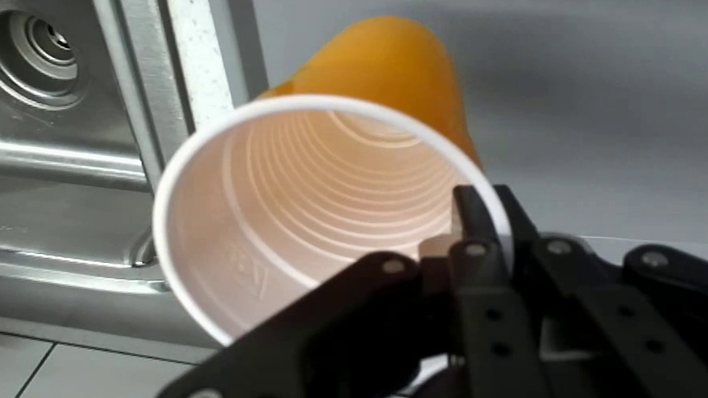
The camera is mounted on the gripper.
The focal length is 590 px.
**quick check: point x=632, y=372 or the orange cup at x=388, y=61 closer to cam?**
point x=632, y=372

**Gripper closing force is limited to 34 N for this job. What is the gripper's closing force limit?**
The closing force limit is 34 N.

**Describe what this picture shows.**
A black gripper is at the rim of a cup with an orange outside and a pale, ridged inside, next to a metal sink.

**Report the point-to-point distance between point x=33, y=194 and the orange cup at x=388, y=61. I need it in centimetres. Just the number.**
53.7

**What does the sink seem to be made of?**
The sink seems to be made of shiny metal, probably stainless steel.

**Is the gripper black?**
Yes, the gripper is black.

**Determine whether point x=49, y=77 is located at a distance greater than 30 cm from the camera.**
yep

